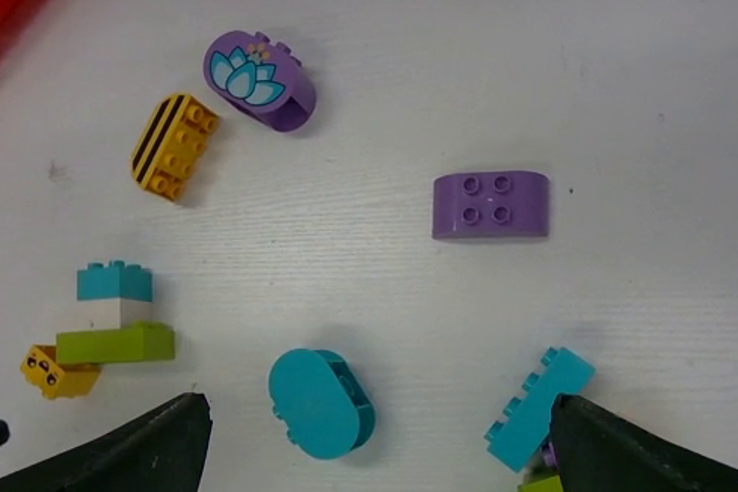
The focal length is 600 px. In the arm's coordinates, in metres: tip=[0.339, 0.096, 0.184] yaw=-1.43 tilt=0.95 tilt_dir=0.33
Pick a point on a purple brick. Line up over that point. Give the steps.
Purple brick: at (500, 204)
Going straight down, the gripper lands at: (466, 386)
Gap right in the picture ≈ 0.021 m
Gap up in the picture ≈ 0.094 m
Picture right, in the arm's axes = (cos(yaw), sin(yaw)) = (cos(-1.43), sin(-1.43)) = (0.140, -0.990)
Picture up, in the arm's axes = (-sin(yaw), cos(yaw)) = (0.990, 0.140)
Move = gap right × picture right + gap up × picture up = 0.021 × (0.140, -0.990) + 0.094 × (0.990, 0.140) = (0.096, -0.008) m
Goal = tip + move = (0.339, 0.096) + (0.096, -0.008) = (0.435, 0.088) m
Distance to move = √(0.096² + (-0.008)²) = 0.096 m
Already lined up (within 0.02 m)? 0.096 ≥ 0.02, so no
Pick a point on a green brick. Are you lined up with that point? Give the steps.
Green brick: at (142, 341)
Going straight down, the gripper lands at: (466, 386)
Gap right in the picture ≈ -0.184 m
Gap up in the picture ≈ 0.026 m
Picture right, in the arm's axes = (cos(yaw), sin(yaw)) = (cos(-1.43), sin(-1.43)) = (0.140, -0.990)
Picture up, in the arm's axes = (-sin(yaw), cos(yaw)) = (0.990, 0.140)
Move = gap right × picture right + gap up × picture up = -0.184 × (0.140, -0.990) + 0.026 × (0.990, 0.140) = (0.000, 0.186) m
Goal = tip + move = (0.339, 0.096) + (0.000, 0.186) = (0.339, 0.282) m
Distance to move = √(0.000² + 0.186²) = 0.186 m
Lined up (within 0.02 m)? 0.186 ≥ 0.02, so no
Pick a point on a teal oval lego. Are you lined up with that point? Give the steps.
Teal oval lego: at (326, 412)
Going straight down, the gripper lands at: (466, 386)
Gap right in the picture ≈ -0.071 m
Gap up in the picture ≈ -0.013 m
Picture right, in the arm's axes = (cos(yaw), sin(yaw)) = (cos(-1.43), sin(-1.43)) = (0.140, -0.990)
Picture up, in the arm's axes = (-sin(yaw), cos(yaw)) = (0.990, 0.140)
Move = gap right × picture right + gap up × picture up = -0.071 × (0.140, -0.990) + (-0.013) × (0.990, 0.140) = (-0.023, 0.068) m
Goal = tip + move = (0.339, 0.096) + (-0.023, 0.068) = (0.316, 0.164) m
Distance to move = √((-0.023)² + 0.068²) = 0.072 m
Lined up (within 0.02 m)? 0.072 ≥ 0.02, so no
